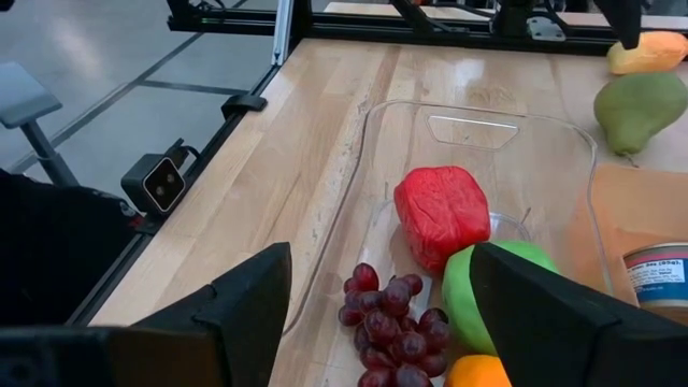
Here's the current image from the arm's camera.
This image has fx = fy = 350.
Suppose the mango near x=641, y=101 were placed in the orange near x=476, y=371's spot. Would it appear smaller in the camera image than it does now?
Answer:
No.
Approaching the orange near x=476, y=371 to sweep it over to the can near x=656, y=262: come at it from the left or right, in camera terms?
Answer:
Left.
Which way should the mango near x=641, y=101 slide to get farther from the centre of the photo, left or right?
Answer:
Right.
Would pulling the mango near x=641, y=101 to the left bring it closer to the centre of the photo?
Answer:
Yes.
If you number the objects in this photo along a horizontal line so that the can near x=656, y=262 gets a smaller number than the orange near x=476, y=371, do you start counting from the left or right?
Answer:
Right.
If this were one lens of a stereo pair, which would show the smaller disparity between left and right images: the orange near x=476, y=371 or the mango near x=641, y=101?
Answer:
The mango.
